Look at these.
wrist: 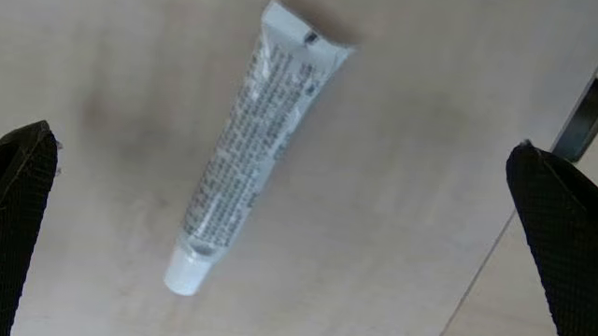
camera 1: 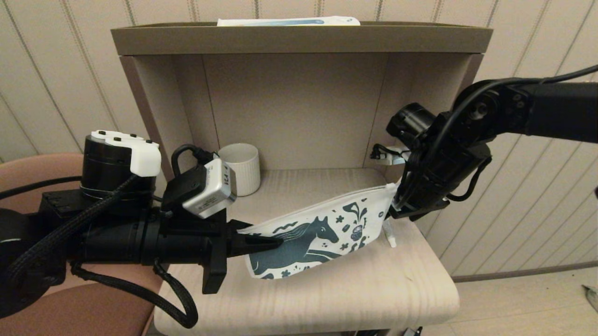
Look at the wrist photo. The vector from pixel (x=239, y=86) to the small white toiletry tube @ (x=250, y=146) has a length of 0.5 inches.
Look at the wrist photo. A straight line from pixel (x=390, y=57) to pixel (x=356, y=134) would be 0.7 inches long.
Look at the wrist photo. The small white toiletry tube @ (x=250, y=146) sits 4.9 inches from the camera.
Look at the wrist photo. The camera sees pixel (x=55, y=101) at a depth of 4.9 inches.
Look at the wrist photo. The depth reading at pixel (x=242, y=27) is 4.7 inches.
